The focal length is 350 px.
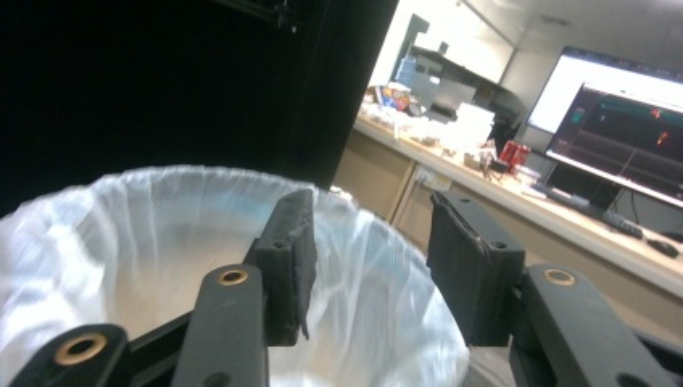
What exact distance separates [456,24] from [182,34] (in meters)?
3.786

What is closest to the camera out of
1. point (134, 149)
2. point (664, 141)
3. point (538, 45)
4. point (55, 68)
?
point (55, 68)

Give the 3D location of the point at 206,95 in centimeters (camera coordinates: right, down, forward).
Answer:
(-43.5, -31.6, 113.7)

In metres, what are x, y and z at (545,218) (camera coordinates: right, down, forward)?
(0.731, 0.090, 1.246)

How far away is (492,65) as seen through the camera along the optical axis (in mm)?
4418

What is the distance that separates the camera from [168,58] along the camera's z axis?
1.009 m

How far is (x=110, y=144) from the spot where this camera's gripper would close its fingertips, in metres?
1.131

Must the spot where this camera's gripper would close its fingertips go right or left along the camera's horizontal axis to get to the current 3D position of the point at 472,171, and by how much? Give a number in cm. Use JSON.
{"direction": "right", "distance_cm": 51.6}

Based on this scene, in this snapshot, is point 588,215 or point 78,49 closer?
point 78,49

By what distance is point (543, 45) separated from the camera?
3883 millimetres

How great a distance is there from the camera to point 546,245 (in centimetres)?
126.5

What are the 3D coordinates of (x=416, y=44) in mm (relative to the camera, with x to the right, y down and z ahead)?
(836, -1646, 3862)

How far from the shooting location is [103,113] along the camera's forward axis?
0.965m

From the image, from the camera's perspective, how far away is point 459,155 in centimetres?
155.9

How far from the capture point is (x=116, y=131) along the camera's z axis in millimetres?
1007

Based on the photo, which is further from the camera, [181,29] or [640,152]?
[640,152]

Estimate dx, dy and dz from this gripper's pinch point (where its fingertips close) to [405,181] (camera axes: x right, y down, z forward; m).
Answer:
(0.274, -0.058, 1.433)

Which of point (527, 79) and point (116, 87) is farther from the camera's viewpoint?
point (527, 79)

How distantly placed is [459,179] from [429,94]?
2.735m

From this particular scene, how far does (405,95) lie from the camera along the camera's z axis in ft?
5.775

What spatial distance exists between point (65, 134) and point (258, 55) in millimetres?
612

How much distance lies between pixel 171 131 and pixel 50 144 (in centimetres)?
30.6

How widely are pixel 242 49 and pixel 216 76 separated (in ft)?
0.408

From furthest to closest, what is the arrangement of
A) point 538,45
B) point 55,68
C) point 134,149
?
point 538,45 > point 134,149 > point 55,68

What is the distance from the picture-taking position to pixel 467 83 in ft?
13.572

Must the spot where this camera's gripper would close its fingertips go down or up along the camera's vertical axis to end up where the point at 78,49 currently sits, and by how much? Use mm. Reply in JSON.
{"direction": "up", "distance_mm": 364}

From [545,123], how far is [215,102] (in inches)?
112.91
